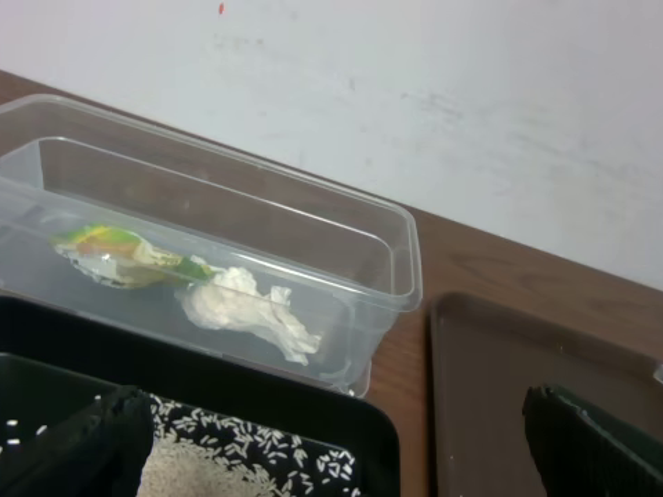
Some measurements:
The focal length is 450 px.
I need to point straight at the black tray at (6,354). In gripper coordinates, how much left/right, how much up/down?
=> Left by 20.2 centimeters; down by 10.6 centimeters.
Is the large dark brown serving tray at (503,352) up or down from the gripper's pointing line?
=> Down.
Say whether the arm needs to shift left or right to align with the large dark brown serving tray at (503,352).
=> Right.
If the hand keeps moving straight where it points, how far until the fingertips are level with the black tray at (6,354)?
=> 14.5 centimeters.
